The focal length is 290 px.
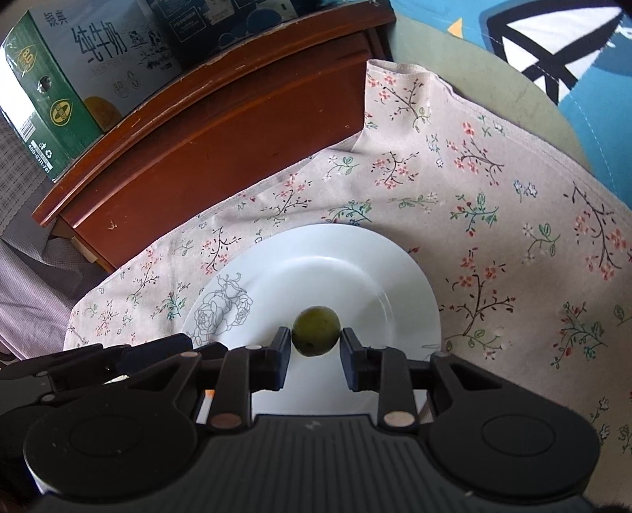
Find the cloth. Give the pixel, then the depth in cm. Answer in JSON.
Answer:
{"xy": [514, 237], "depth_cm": 18.1}

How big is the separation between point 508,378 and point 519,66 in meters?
0.18

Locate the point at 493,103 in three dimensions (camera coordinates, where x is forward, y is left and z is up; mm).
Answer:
(151, -125, 112)

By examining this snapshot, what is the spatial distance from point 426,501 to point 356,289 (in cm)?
18.3

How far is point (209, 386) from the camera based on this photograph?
89mm

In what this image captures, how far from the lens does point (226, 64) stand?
0.21 m

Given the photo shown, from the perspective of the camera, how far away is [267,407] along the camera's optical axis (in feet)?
0.60

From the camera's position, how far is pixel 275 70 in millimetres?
243

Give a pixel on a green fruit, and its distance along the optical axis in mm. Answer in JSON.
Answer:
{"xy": [316, 332], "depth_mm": 141}

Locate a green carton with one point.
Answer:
[59, 87]

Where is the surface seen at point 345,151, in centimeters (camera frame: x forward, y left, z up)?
(31.1, -3.8, 12.8)

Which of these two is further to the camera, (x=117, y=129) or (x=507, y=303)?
(x=117, y=129)

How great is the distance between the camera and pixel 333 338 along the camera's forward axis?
5.63 inches

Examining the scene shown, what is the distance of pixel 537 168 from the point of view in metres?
0.13

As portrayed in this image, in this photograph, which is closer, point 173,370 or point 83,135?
point 173,370

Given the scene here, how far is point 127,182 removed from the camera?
0.29m

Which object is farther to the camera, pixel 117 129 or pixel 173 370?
pixel 117 129

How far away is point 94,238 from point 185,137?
201mm

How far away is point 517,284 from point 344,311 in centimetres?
12.8

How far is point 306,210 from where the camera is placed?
0.29 meters
